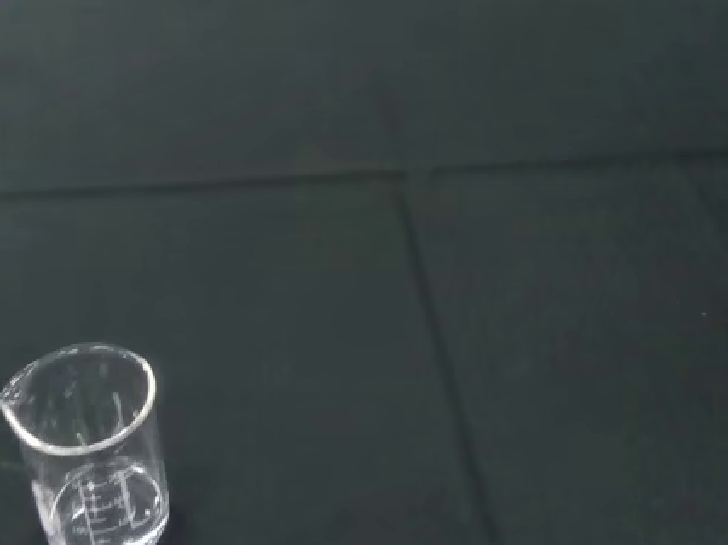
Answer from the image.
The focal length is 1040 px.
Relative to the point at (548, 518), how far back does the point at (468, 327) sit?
10.2 centimetres
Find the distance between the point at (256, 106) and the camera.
83.8 centimetres
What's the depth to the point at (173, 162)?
78.0 centimetres
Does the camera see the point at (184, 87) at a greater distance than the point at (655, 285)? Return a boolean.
true
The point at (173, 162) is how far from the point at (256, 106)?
9.7 centimetres
